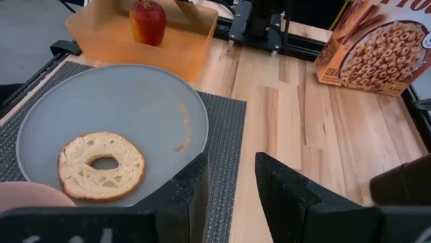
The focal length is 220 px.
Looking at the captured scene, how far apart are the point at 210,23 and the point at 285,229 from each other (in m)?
0.511

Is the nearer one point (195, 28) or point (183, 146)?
point (183, 146)

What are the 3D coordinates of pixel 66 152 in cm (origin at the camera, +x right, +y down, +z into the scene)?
(-19.5, 3.9, 28.6)

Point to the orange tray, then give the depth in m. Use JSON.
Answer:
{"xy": [182, 47], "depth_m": 0.493}

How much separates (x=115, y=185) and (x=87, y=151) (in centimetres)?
6.6

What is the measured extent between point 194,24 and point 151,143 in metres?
0.324

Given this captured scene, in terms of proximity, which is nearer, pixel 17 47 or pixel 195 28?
pixel 195 28

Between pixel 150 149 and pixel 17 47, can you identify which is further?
pixel 17 47

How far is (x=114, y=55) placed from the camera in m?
0.419

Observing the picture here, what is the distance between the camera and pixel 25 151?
289 mm

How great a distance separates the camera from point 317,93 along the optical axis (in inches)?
18.49

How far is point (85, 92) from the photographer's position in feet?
1.209

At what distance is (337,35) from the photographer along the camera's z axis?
0.417m

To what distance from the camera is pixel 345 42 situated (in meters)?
0.413

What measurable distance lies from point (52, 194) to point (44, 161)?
0.097 meters

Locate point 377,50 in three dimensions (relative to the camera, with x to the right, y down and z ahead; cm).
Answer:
(32.0, -14.2, 42.1)

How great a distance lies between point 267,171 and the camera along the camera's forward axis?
8.7 cm

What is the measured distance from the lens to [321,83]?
49.4cm
